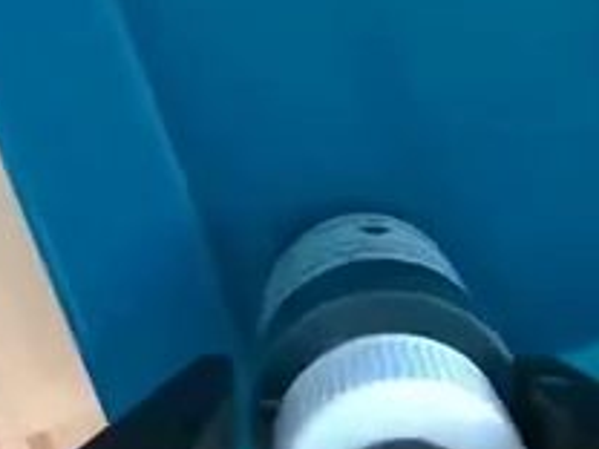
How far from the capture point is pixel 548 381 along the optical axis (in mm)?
96

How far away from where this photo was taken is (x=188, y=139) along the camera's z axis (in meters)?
0.182

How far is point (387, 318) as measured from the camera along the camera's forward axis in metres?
0.106

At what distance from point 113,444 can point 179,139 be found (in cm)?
10.8

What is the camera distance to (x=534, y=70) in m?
0.179

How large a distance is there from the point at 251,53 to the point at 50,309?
0.217ft

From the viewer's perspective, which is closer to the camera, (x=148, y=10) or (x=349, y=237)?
(x=349, y=237)

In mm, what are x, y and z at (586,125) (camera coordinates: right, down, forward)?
(55, -19, 180)

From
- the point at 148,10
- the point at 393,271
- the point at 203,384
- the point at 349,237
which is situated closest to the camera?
the point at 203,384

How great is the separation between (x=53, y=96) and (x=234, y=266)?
60 millimetres

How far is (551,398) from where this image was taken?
9.2 centimetres

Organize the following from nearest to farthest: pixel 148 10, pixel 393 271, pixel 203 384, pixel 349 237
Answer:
pixel 203 384 → pixel 393 271 → pixel 349 237 → pixel 148 10

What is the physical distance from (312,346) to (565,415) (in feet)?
0.098

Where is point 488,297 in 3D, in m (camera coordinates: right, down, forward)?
(0.038, 0.015, 0.186)

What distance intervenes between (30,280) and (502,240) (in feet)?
0.313

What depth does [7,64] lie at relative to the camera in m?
0.124

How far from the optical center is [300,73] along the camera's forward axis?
0.180 meters

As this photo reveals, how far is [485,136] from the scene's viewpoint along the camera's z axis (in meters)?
0.181

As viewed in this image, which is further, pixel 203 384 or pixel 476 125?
pixel 476 125

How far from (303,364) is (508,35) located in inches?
3.89

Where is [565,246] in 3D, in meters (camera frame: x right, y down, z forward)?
(0.052, 0.004, 0.184)

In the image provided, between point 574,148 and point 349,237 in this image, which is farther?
point 574,148

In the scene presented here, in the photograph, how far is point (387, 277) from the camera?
4.63 inches
